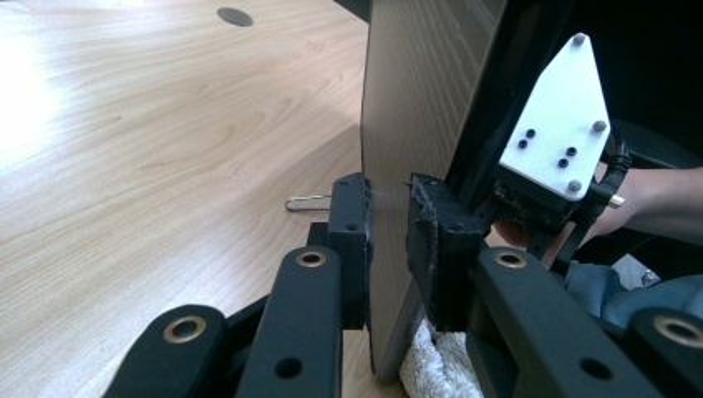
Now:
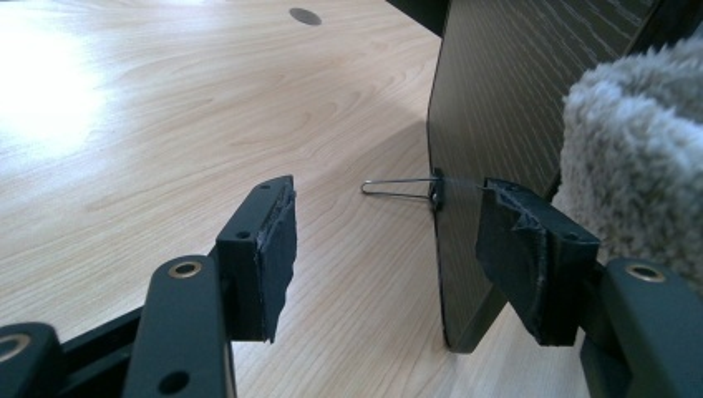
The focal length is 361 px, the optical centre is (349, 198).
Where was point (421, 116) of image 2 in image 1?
[356, 121]
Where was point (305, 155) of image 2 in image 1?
[226, 173]
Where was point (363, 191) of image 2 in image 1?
[289, 208]
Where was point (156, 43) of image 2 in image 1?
[54, 56]
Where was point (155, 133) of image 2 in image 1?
[47, 162]
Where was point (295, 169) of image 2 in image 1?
[214, 190]
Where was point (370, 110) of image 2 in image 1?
[302, 117]
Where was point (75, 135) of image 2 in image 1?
out of view
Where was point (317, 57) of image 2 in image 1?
[246, 62]
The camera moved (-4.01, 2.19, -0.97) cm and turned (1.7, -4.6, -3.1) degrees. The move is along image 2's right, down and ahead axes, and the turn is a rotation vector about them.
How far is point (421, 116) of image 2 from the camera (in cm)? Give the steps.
Same point in image 1: (356, 121)
Lens distortion: small
Corrected for the turn = (356, 121) rotated by (-1.7, 4.6, 3.1) degrees = (389, 133)
Parallax in x = 389 - 421 = -32 px
Pixels from centre = 389 - 349 = 40 px
Depth = (focal length × move right - pixels from centre × move ahead) / parallax = (361 × (-4.01) - 40 × (-0.97)) / (-32) = (-1447.61 - (-38.8)) / (-32) = -1408.81 / (-32) = 44.0 cm
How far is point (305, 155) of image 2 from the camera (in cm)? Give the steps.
Same point in image 1: (226, 173)
Lens distortion: small
Corrected for the turn = (226, 173) rotated by (-1.7, 4.6, 3.1) degrees = (259, 179)
Parallax in x = 259 - 305 = -46 px
Pixels from centre = 259 - 349 = -90 px
Depth = (focal length × move right - pixels from centre × move ahead) / parallax = (361 × (-4.01) - (-90) × (-0.97)) / (-46) = (-1447.61 - 87.3) / (-46) = -1534.91 / (-46) = 33.4 cm
